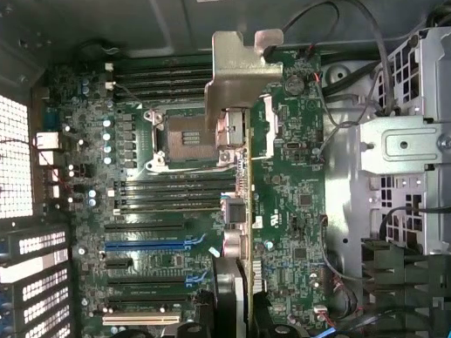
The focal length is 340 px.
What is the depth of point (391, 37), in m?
0.36
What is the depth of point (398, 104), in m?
0.34
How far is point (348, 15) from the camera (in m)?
0.31
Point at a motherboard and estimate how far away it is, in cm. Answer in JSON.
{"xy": [153, 205], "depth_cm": 38.8}
